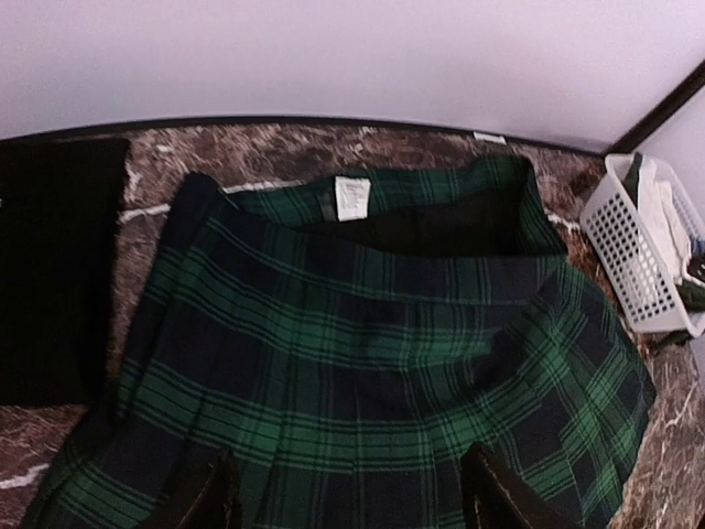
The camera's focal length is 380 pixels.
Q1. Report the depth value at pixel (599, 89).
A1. Approximately 47.6 centimeters.

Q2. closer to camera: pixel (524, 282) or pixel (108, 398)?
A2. Pixel (108, 398).

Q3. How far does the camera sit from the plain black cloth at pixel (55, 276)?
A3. Approximately 21.9 centimeters.

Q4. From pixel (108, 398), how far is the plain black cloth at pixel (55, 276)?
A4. Approximately 9.7 centimeters.

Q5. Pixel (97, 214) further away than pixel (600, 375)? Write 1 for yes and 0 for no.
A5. 0

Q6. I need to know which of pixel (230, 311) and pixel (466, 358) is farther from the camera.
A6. Pixel (466, 358).

